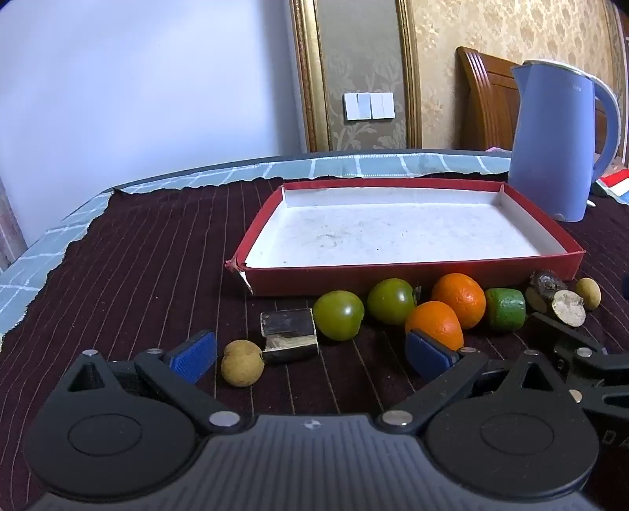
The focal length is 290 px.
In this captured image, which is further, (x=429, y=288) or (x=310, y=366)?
(x=429, y=288)

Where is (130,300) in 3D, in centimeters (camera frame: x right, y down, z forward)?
(-18.5, 3.9, 25.8)

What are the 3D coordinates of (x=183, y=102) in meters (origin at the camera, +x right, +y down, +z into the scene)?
(-0.418, -0.522, 0.796)

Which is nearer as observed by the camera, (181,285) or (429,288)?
(429,288)

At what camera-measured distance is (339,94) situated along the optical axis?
31.85 inches

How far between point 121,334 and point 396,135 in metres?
0.977

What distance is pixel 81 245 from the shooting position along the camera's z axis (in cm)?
38.8

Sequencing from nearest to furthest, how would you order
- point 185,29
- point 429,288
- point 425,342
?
point 425,342 < point 429,288 < point 185,29

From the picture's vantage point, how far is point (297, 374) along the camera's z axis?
17.9 cm

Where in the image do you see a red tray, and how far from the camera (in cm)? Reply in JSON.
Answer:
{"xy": [413, 273], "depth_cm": 20.8}

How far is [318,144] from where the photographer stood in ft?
2.840

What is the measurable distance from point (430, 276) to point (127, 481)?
0.704 ft

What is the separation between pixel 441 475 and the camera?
1.55 inches

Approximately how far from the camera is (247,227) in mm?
364

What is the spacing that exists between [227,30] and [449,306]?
3.268ft

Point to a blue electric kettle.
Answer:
[562, 142]

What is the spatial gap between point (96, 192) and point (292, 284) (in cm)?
103.5

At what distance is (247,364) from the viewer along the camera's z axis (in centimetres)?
16.6

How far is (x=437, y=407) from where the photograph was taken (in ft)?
0.201
